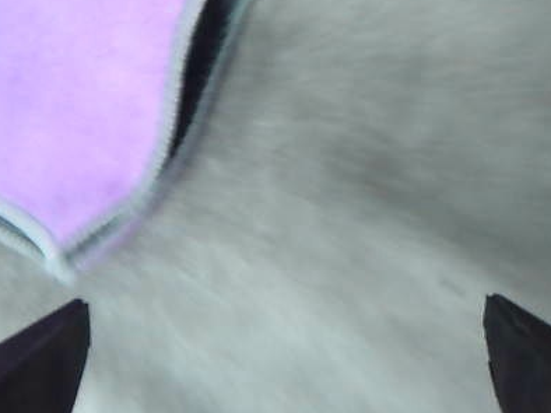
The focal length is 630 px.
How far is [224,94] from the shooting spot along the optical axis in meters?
0.212

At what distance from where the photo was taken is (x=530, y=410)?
10.7 cm

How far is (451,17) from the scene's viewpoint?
185 millimetres

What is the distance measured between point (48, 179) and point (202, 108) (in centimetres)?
6.1

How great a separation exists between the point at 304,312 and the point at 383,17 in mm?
95

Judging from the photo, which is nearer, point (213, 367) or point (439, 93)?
point (439, 93)

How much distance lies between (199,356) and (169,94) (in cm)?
8.7

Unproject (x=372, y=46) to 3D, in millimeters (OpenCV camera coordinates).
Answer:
(30, -50, 193)

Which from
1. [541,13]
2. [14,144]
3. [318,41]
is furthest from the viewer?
[14,144]

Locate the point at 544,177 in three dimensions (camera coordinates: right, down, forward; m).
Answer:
(0.075, -0.008, 0.176)

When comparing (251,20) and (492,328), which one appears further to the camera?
(251,20)

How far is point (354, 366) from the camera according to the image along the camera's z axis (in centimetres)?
19.5

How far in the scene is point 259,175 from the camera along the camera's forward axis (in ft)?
0.681

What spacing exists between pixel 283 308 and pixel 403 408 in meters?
0.046

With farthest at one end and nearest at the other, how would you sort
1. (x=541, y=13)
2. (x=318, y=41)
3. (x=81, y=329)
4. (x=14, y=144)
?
(x=14, y=144) → (x=318, y=41) → (x=541, y=13) → (x=81, y=329)

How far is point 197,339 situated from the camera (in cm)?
21.5

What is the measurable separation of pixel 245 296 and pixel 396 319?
0.163ft

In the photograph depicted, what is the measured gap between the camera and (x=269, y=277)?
20.6 cm

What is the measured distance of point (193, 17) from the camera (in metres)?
0.190

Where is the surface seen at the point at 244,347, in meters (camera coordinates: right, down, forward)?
(-0.010, 0.046, 0.209)

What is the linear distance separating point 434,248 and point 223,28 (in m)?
0.100

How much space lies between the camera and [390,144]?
7.53 inches

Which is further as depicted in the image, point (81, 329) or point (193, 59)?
point (193, 59)
